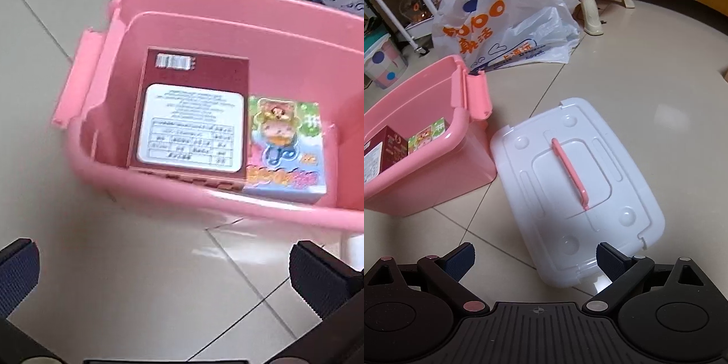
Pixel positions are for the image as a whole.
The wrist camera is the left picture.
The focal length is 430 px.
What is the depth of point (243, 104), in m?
0.321
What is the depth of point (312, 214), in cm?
26.4
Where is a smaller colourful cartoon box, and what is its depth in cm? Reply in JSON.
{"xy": [283, 143], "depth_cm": 37.5}
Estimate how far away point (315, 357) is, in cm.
6.3
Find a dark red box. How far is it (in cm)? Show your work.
Position in the image: (191, 109)
Edges: (135, 110), (246, 125)
Apparent span = √((246 − 135)² + (125 − 110)²) = 112 px
Physical span ≈ 8.2 cm
Distance = focal length × physical span / apparent span = 430 × 8.2 / 112 = 31.5 cm
